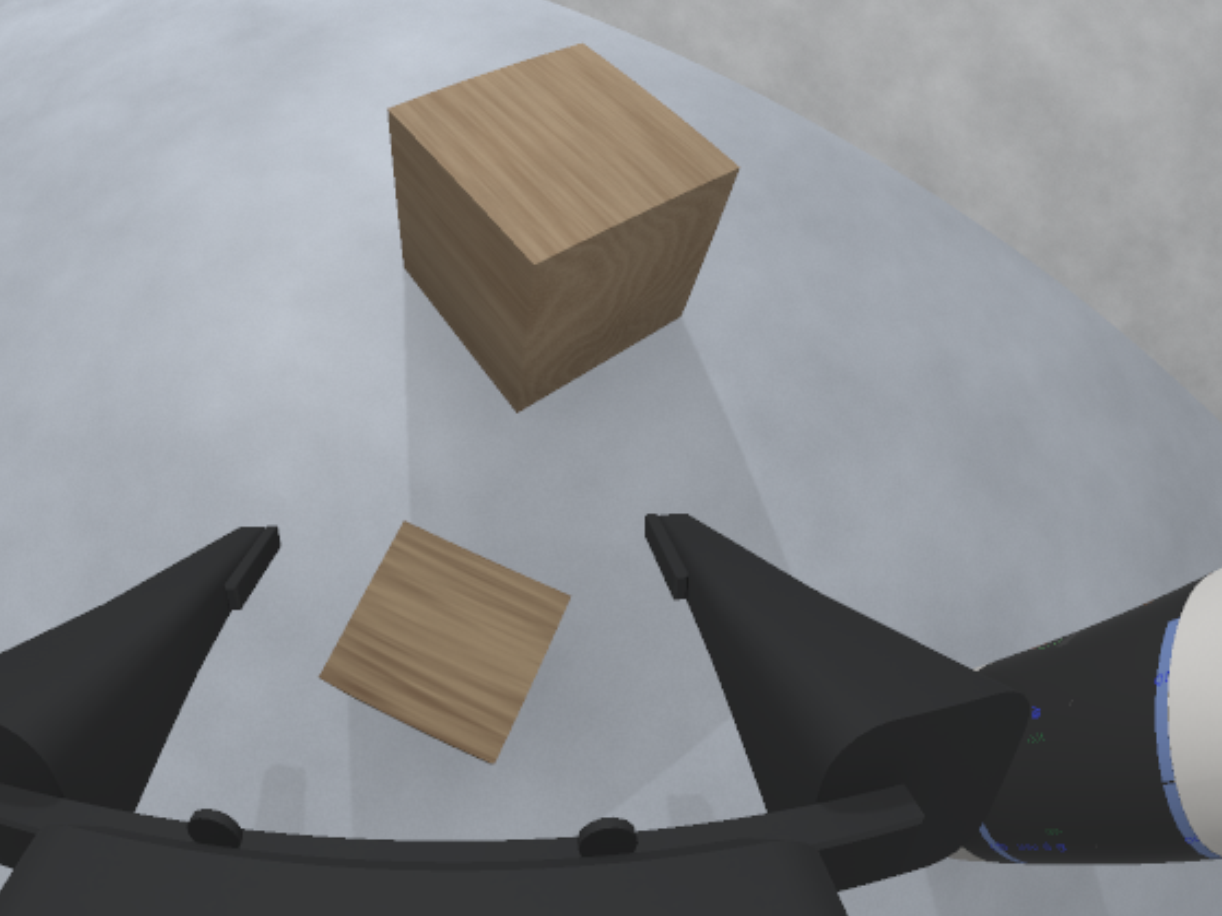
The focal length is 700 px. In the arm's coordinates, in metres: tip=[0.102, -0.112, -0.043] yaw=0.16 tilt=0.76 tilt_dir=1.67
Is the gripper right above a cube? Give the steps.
Cube: at (554, 215)
Going straight down, the gripper lands at: (461, 574)
Error right in the image ≈ 0.019 m
Error up in the image ≈ 0.057 m
Image right, in the arm's axes = (cos(yaw), sin(yaw)) = (cos(0.16), sin(0.16)) = (0.987, 0.159)
Image up, in the arm's axes = (-sin(yaw), cos(yaw)) = (-0.159, 0.987)
Move = error right × image right + error up × image up = 0.019 × (0.987, 0.159) + 0.057 × (-0.159, 0.987) = (0.010, 0.059) m
New position = tip + move = (0.102, -0.112) + (0.010, 0.059) = (0.112, -0.053) m
Distance to move = √(0.010² + 0.059²) = 0.060 m
Lined up (within 0.02 m)? 0.060 ≥ 0.02, so no
